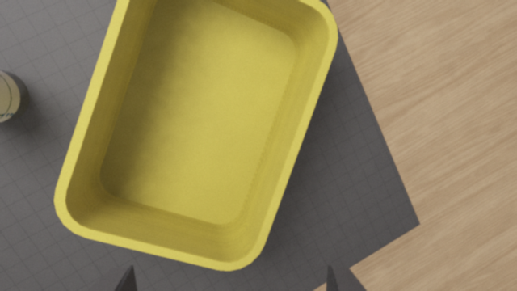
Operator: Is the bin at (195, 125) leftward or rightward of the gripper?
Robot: left
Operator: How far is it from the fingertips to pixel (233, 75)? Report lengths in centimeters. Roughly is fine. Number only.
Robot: 21
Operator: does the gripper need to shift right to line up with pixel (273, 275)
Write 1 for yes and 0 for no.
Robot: 1
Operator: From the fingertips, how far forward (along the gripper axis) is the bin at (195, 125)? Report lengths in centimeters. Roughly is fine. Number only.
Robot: 19
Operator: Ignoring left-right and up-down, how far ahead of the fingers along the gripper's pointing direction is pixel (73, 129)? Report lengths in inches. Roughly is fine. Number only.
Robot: 7
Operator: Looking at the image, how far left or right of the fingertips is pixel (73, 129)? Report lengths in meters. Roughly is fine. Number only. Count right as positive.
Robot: -0.15
